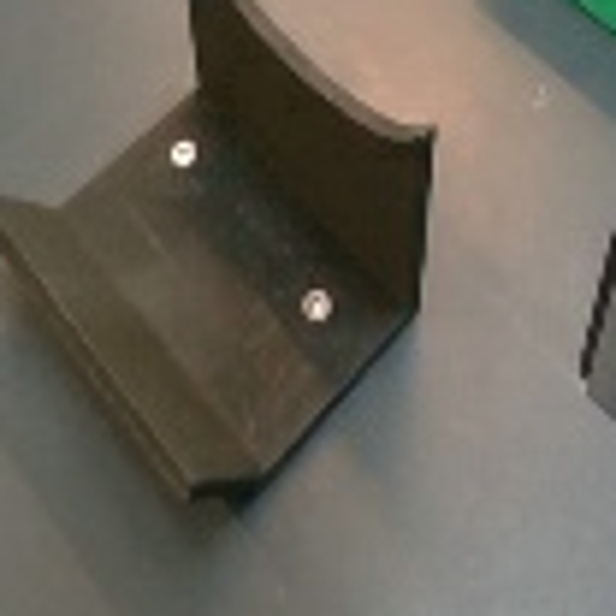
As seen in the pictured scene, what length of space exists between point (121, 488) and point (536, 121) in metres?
0.200

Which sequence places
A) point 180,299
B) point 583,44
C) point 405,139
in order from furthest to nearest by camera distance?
point 583,44 → point 180,299 → point 405,139

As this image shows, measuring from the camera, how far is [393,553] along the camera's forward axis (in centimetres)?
30.0

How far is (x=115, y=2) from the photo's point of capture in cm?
41.7

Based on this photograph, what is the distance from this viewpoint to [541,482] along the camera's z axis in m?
0.310

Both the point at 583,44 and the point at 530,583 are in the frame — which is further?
the point at 583,44

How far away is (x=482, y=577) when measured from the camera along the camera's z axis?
296 millimetres

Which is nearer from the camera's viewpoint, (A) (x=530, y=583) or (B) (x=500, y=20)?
(A) (x=530, y=583)

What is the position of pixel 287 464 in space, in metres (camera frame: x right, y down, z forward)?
(-0.007, 0.040, 0.315)

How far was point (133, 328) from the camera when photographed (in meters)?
0.323

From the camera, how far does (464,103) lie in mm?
386

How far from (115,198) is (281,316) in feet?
0.253

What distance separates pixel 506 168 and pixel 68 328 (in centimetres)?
17.8

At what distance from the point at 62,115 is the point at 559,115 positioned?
20.7cm

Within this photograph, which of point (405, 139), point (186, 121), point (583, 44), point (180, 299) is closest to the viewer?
point (405, 139)

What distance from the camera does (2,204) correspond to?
1.076 feet

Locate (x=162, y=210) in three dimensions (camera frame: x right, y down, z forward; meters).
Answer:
(-0.055, -0.028, 0.356)

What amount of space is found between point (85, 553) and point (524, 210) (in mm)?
189

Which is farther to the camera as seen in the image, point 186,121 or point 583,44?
point 583,44

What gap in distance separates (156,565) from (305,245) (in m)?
0.103

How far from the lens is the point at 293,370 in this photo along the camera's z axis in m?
0.324

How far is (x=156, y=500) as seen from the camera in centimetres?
31.1

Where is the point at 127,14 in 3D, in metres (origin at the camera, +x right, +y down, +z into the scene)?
(-0.079, -0.097, 0.413)
